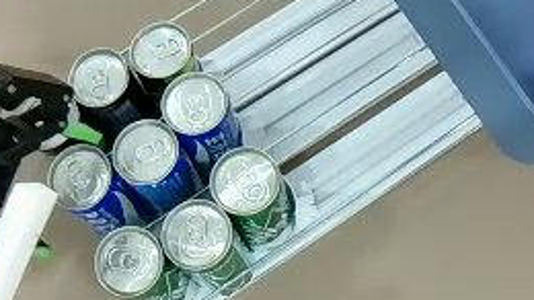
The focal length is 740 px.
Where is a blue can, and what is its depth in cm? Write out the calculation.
Location: (150, 161)
Opposite edges: (124, 181), (182, 149)
Apparent span = sqrt((182 - 124)^2 + (181 - 149)^2) = 66 px
Actual span ≈ 5.0 cm
Depth = focal length * actual span / apparent span = 740 * 5.0 / 66 = 56.1 cm
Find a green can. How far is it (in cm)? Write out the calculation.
Location: (200, 245)
Opposite edges: (172, 262), (235, 238)
Apparent span = sqrt((235 - 172)^2 + (262 - 238)^2) = 67 px
Actual span ≈ 4.9 cm
Depth = focal length * actual span / apparent span = 740 * 4.9 / 67 = 54.1 cm
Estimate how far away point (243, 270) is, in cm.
58.1
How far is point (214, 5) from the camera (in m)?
0.74
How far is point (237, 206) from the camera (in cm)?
52.7
